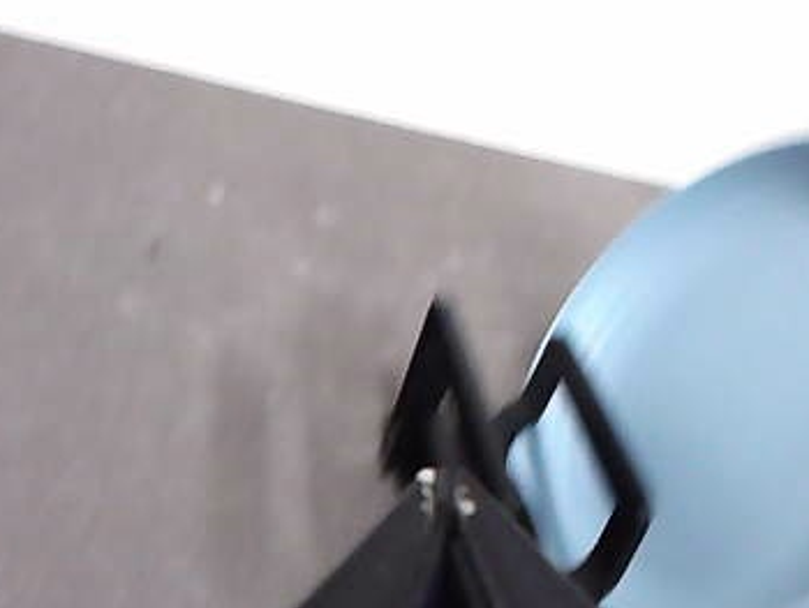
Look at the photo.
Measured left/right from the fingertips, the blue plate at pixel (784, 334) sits 12.9 cm to the right.
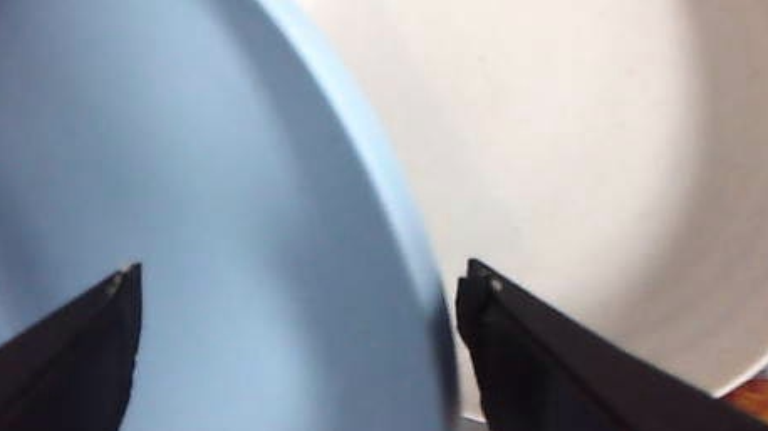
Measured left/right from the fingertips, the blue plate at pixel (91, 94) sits 5.3 cm to the left.
